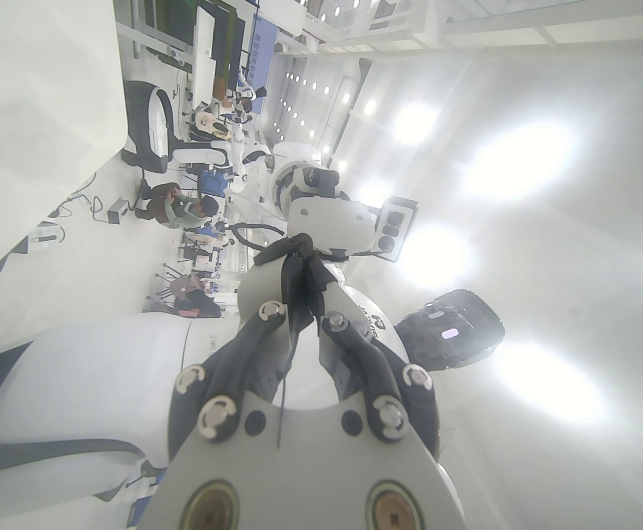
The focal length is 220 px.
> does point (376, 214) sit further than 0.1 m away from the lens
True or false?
true
